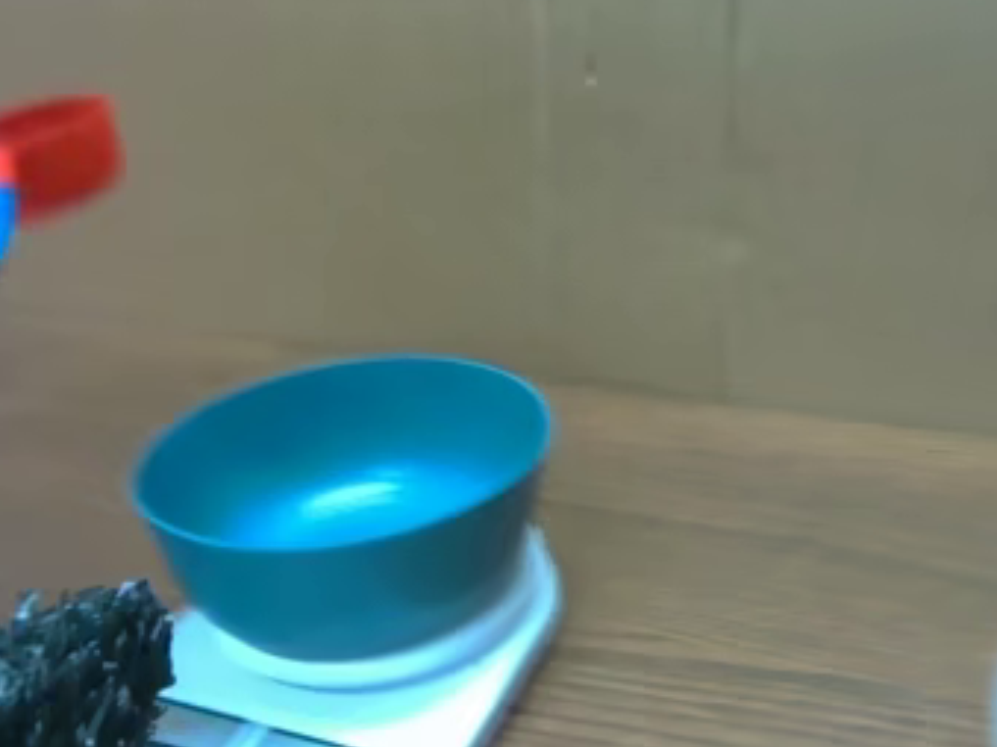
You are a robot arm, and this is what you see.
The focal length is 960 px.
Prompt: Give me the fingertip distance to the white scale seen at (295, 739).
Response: 30.7 cm

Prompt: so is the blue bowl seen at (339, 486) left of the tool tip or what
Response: yes

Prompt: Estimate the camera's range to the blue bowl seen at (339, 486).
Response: 46.4 cm

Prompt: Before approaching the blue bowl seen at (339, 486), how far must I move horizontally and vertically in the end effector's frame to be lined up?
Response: 14.6 cm to the left, 20.8 cm down

